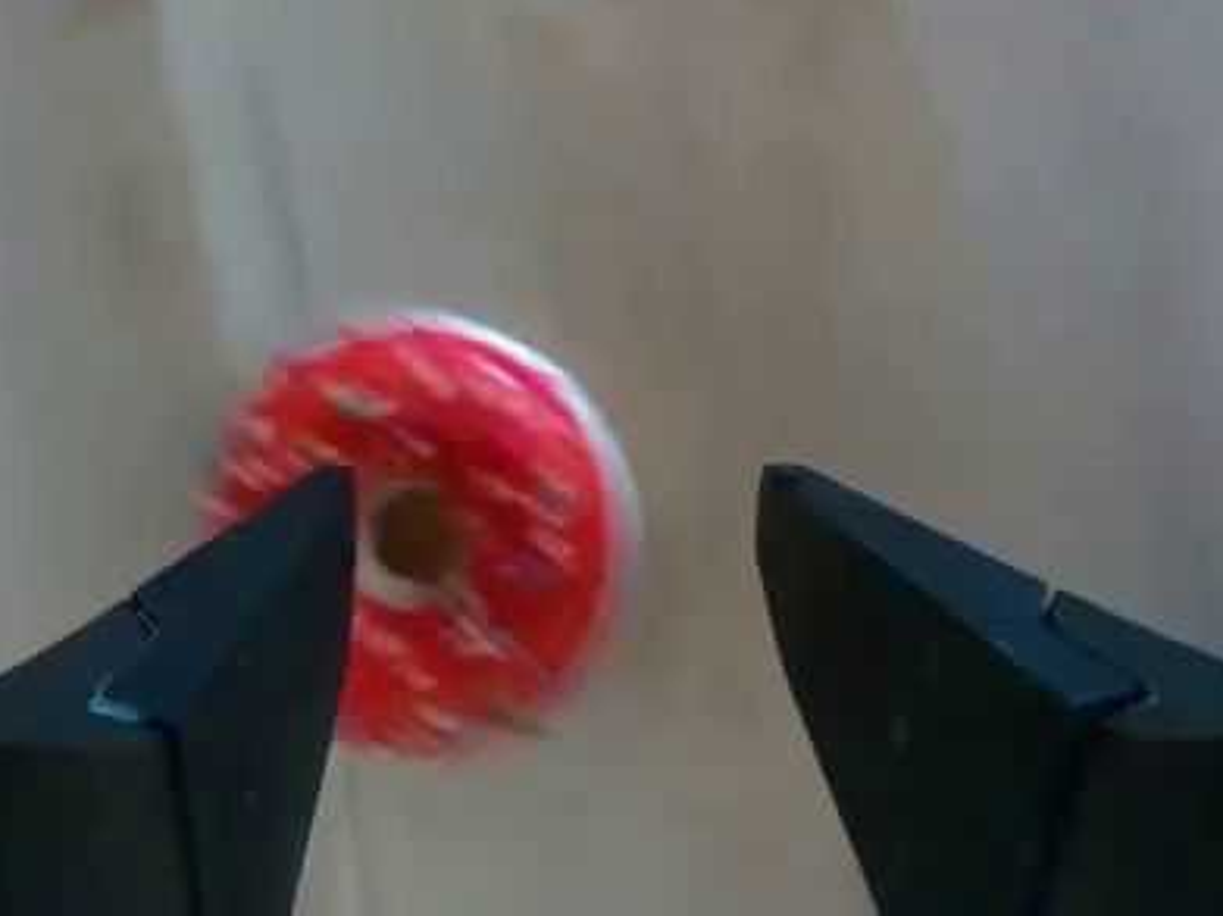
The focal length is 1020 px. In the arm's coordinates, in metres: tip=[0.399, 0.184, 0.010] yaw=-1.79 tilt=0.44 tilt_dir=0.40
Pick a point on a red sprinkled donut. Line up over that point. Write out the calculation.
Red sprinkled donut: pixel (420, 536)
Spot straight below the gripper: (582, 528)
Gap right in the picture ≈ -0.018 m
Gap up in the picture ≈ -0.002 m
Picture right, in the arm's axes = (cos(yaw), sin(yaw)) = (cos(-1.79), sin(-1.79)) = (-0.217, -0.976)
Picture up, in the arm's axes = (-sin(yaw), cos(yaw)) = (0.976, -0.217)
Move = gap right * picture right + gap up * picture up = -0.018 * (-0.217, -0.976) + (-0.002) * (0.976, -0.217) = (0.002, 0.018) m
Target = tip + move = (0.399, 0.184) + (0.002, 0.018) = (0.401, 0.202) m
Distance to move = sqrt(0.002^2 + 0.018^2) = 0.018 m
Lined up before moving (within 0.02 m)? 0.018 < 0.02, so yes
